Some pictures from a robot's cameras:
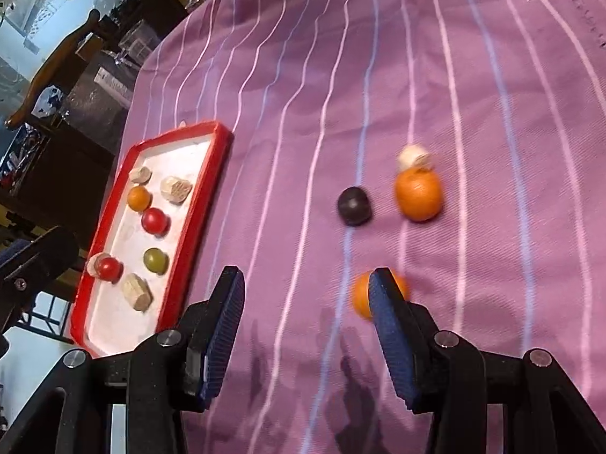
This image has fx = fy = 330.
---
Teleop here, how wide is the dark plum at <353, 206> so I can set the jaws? Roughly 25 mm.
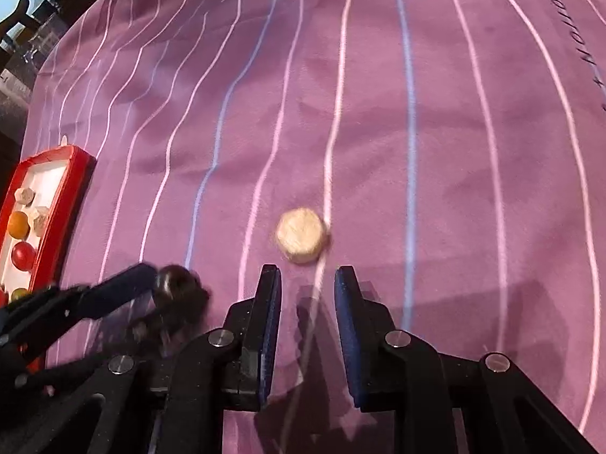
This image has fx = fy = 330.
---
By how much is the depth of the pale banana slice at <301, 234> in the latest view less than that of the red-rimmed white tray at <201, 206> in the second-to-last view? 165 mm.
